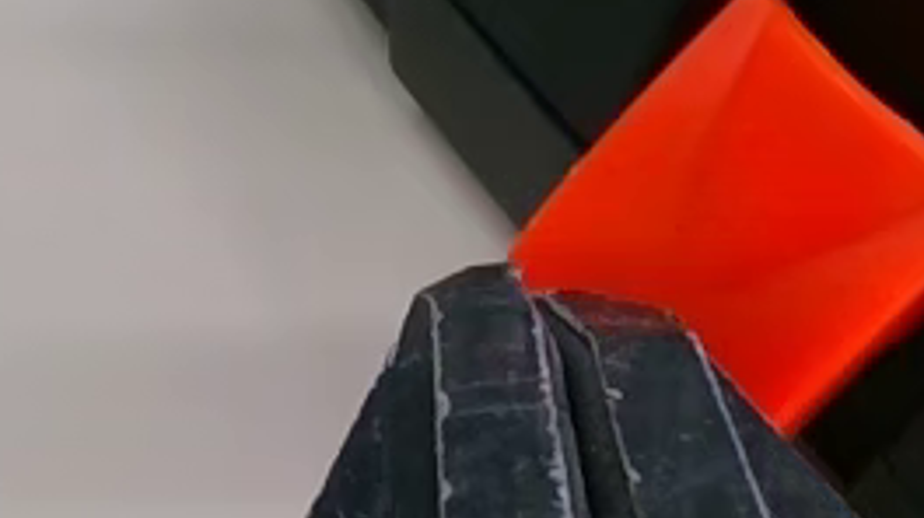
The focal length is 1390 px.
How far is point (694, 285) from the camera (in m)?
0.111
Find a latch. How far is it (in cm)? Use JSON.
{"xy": [768, 197], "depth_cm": 10.8}
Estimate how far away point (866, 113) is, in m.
0.106
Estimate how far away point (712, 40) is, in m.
0.112
